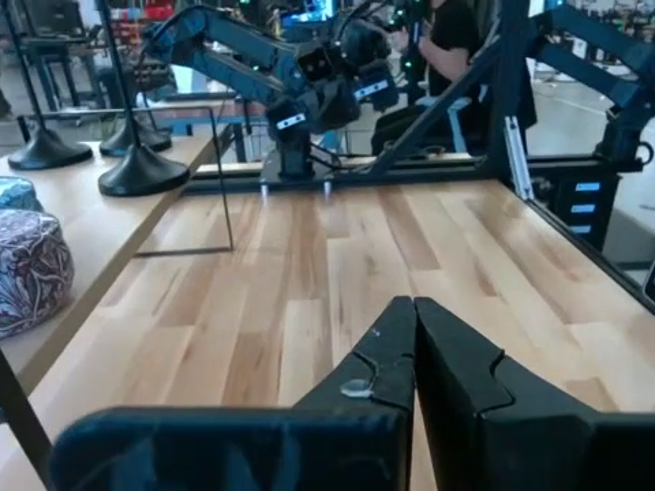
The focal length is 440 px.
The camera sees the point at [524, 272] at a depth of 50.2 centimeters.
The actual distance between the point at [524, 272] and the point at [201, 243] is close to 42.7 centimeters.
The depth of the point at [270, 247] is 60.9 centimeters.
Between the point at [344, 398] and the point at [90, 348], the one more in the foreground is the point at [344, 398].
